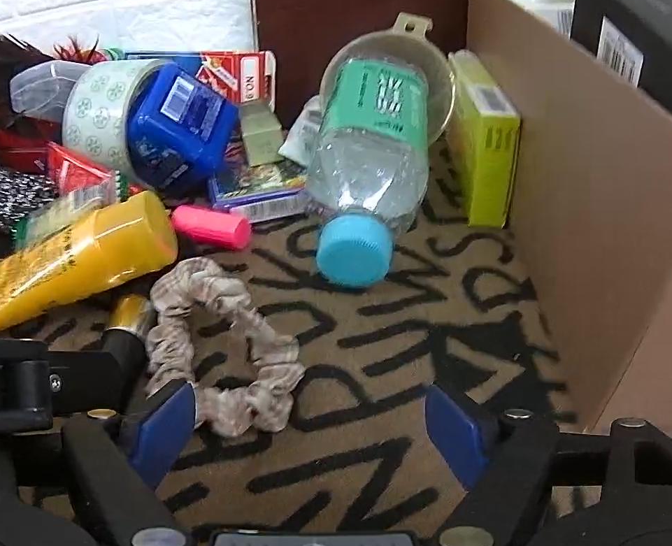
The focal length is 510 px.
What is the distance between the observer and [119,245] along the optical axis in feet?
0.639

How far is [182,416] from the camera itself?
0.369 ft

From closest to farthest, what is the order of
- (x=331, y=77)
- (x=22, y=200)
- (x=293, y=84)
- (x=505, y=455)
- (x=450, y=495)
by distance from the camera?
1. (x=505, y=455)
2. (x=450, y=495)
3. (x=22, y=200)
4. (x=331, y=77)
5. (x=293, y=84)

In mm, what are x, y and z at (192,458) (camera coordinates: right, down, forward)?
(-50, 66, 172)

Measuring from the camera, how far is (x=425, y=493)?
161 millimetres

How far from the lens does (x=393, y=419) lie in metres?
0.186

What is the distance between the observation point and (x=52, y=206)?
9.97 inches

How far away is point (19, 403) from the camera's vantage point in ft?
0.278

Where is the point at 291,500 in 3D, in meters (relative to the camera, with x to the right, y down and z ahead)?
(-0.014, 0.075, 0.161)

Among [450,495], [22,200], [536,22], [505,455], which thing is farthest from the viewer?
[22,200]

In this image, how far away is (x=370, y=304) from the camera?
23.2 cm

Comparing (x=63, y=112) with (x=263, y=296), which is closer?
(x=263, y=296)

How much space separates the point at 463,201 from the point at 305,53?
0.582ft

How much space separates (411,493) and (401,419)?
0.031 m

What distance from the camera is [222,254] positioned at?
0.862 feet

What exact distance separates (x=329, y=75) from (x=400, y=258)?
0.144m

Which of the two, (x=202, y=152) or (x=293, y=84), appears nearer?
(x=202, y=152)

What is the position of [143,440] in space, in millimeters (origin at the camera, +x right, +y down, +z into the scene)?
(-36, 32, 91)

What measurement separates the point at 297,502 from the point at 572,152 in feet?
0.533

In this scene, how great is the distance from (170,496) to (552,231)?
0.183 m

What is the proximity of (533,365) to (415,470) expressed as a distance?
0.230ft

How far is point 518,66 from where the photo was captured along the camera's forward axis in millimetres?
239

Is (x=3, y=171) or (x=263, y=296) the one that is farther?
(x=3, y=171)
